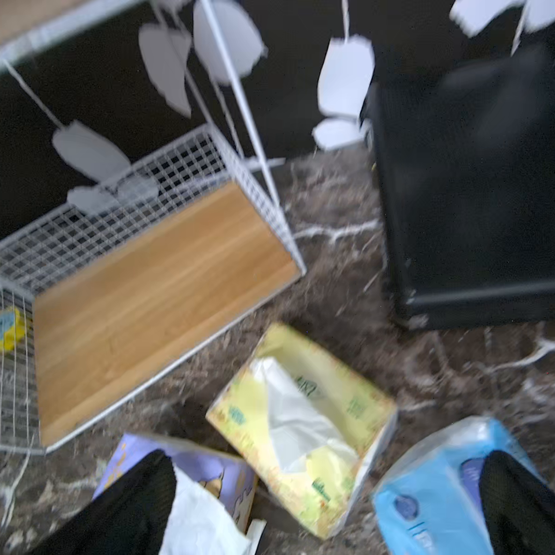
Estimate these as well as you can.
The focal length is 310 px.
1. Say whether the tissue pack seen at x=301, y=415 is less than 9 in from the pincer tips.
yes
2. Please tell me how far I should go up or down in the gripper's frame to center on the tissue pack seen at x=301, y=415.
down by 3.4 in
